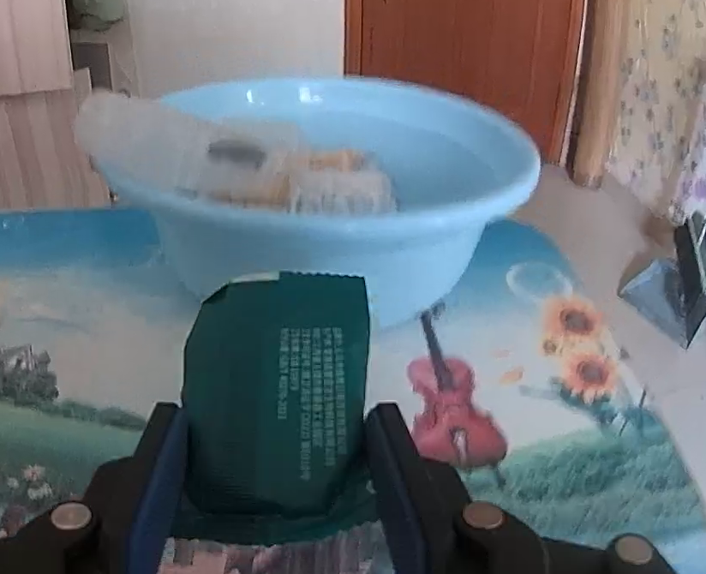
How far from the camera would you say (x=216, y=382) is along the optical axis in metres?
0.126

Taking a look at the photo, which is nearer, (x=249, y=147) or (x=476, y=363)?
(x=249, y=147)

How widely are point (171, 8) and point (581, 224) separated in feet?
4.816

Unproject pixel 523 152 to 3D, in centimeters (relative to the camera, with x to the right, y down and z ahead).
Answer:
(9.8, -7.4, 27.9)

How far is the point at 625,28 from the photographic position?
150.2cm

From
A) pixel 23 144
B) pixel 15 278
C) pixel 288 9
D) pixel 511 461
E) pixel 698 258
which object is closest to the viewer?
pixel 511 461

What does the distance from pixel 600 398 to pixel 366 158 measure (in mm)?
224

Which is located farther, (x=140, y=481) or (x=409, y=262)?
(x=409, y=262)

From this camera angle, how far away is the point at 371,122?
39.0cm

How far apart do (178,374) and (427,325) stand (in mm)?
140

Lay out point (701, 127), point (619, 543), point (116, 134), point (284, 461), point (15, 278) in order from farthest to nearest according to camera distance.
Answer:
1. point (701, 127)
2. point (15, 278)
3. point (116, 134)
4. point (284, 461)
5. point (619, 543)

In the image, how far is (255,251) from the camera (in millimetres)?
222

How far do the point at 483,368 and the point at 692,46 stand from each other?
5.148ft

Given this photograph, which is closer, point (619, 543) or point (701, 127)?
point (619, 543)

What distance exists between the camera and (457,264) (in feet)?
0.916

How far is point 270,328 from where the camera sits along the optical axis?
0.457 ft

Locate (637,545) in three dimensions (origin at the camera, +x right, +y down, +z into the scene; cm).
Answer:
(4.8, 4.2, 7.0)

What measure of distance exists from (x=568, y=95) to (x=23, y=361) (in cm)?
200.6

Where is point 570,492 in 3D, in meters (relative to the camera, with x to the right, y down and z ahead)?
(0.100, 0.090, 0.209)

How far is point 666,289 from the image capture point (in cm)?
127.9

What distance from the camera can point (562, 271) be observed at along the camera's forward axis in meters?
0.360

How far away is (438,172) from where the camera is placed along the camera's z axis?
1.172 ft
